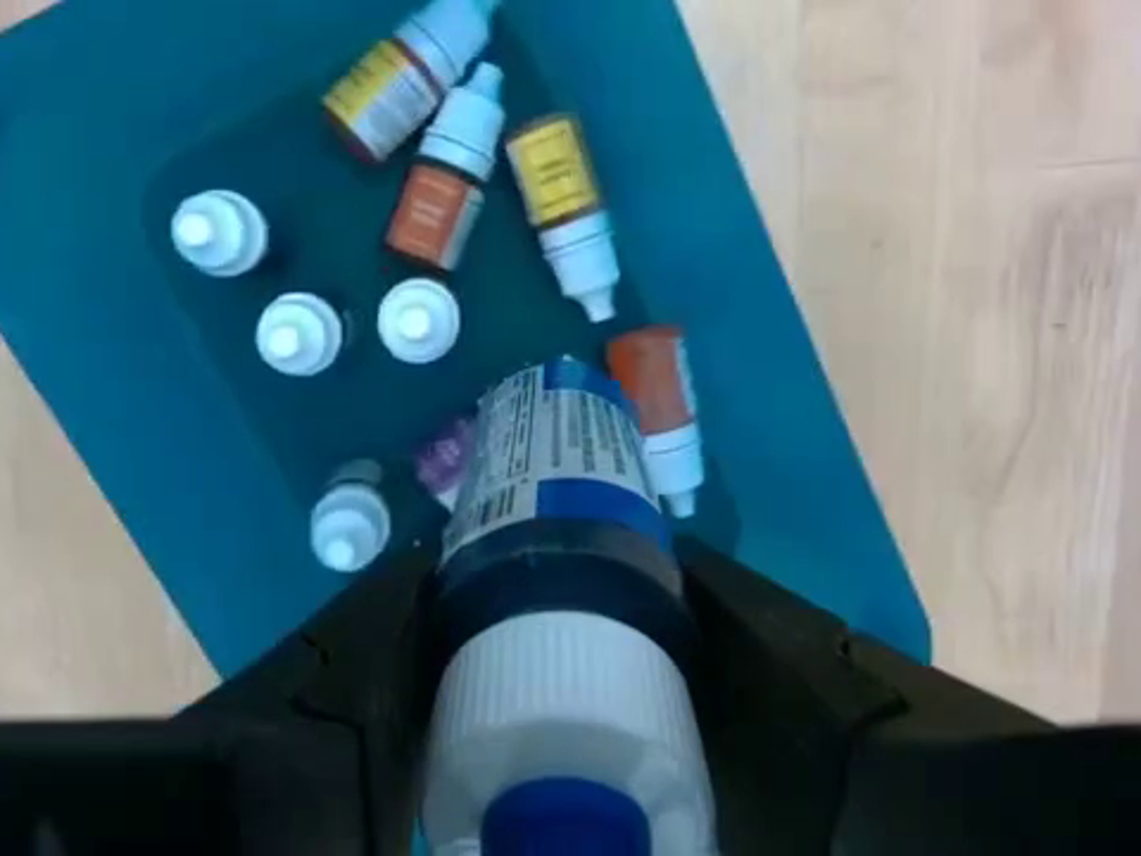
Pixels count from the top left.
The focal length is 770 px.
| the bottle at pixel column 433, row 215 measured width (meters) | 0.016 |
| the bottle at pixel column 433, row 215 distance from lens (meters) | 0.180 |
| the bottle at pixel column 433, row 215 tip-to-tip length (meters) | 0.048 |
